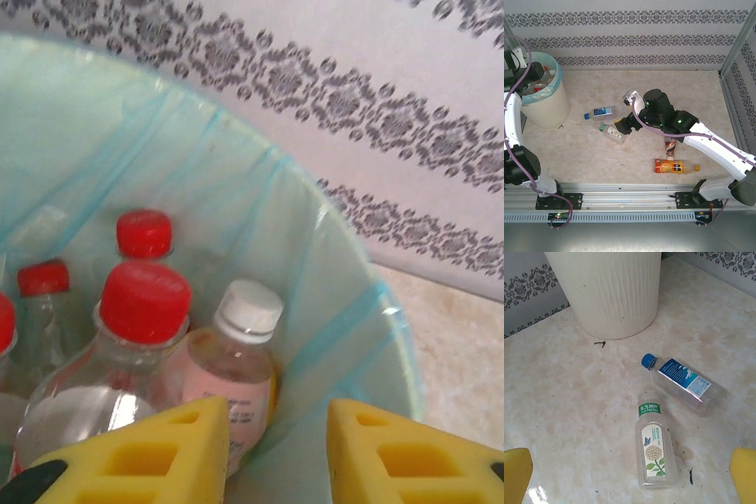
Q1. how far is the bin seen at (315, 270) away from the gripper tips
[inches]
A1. 4.4

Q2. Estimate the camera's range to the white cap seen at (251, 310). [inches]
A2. 7.9

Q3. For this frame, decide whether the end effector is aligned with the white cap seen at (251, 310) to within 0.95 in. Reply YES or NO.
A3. NO

